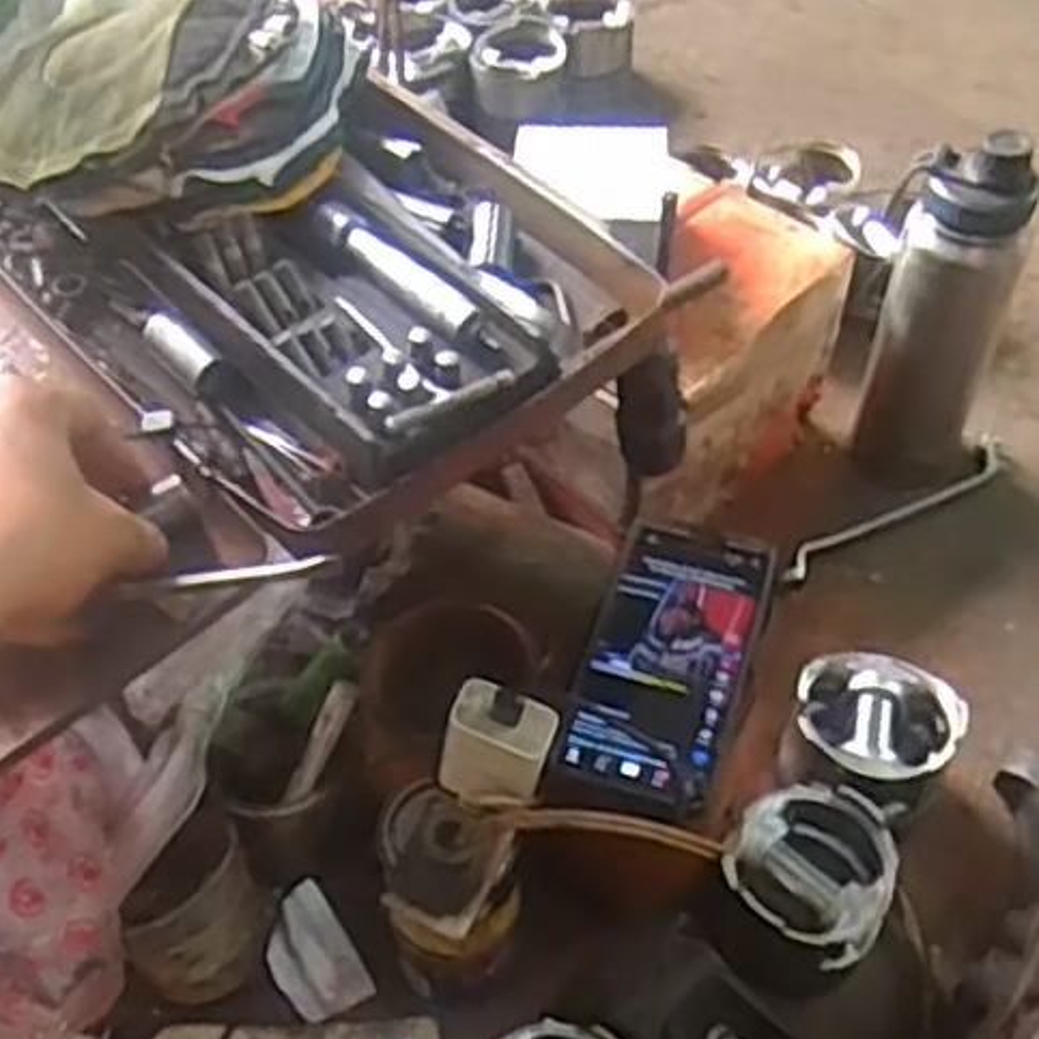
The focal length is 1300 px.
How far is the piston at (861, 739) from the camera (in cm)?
79.9
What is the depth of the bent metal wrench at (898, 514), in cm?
94.9
